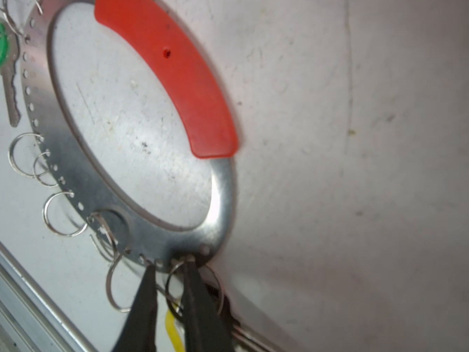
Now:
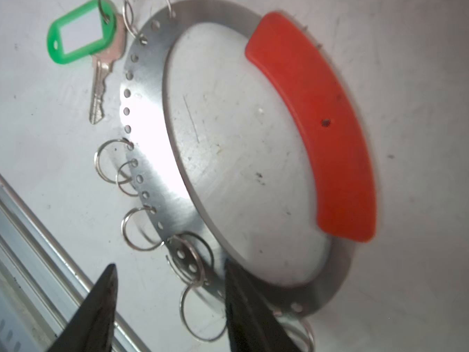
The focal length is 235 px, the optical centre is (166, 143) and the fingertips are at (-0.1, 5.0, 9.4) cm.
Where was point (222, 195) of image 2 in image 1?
[121, 170]
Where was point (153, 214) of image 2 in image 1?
[72, 196]
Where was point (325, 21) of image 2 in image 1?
out of view
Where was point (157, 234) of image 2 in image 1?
[79, 217]
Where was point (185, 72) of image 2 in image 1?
[74, 60]
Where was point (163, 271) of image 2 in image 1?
[89, 257]
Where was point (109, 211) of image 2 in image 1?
[38, 206]
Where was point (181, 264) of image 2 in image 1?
[104, 241]
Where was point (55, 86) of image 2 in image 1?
out of view
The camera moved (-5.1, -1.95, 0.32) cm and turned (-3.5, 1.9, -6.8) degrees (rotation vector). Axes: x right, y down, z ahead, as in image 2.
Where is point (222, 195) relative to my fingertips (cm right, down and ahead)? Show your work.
In image 1: (121, 170)
Lens distortion: small
Corrected for the turn = (121, 170) rotated by (3.5, -1.9, 6.8) degrees = (111, 150)
Parallax in x = 111 − 222 = -111 px
Pixels from centre = 111 − 166 = -55 px
Depth = (focal length × move right − pixels from centre × move ahead) ÷ parallax = (235 × (-5.1) − (-55) × 0.32) ÷ (-111) = (-1198.5 − (-17.6)) ÷ (-111) = -1180.9 ÷ (-111) = 10.6 cm
Right of the camera = (x − centre x) × depth ÷ focal length = (222 − 166) × 10.6 ÷ 235 = 2.5 cm
Down from the camera = (y − centre y) × depth ÷ focal length = (195 − 143) × 10.6 ÷ 235 = 2.3 cm
Offset = (right, down, depth) − fingertips = (2.5, 2.3, 10.6) − (-0.1, 5.0, 9.4) = (2.6, -2.7, 1.2) cm
If I closed now, would that point be between the fingertips? no
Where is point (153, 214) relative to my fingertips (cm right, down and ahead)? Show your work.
In image 1: (72, 196)
Lens distortion: small
Corrected for the turn = (72, 196) rotated by (3.5, -1.9, 6.8) degrees = (59, 170)
Parallax in x = 59 − 153 = -94 px
Pixels from centre = 59 − 166 = -107 px
Depth = (focal length × move right − pixels from centre × move ahead) ÷ parallax = (235 × (-5.1) − (-107) × 0.32) ÷ (-94) = (-1198.5 − (-34.24)) ÷ (-94) = -1164.26 ÷ (-94) = 12.4 cm
Right of the camera ≈ -0.7 cm
Down from the camera ≈ 3.5 cm
Offset = (right, down, depth) − fingertips = (-0.7, 3.5, 12.4) − (-0.1, 5.0, 9.4) = (-0.6, -1.5, 3.0) cm
If I closed now, would that point be between the fingertips? no
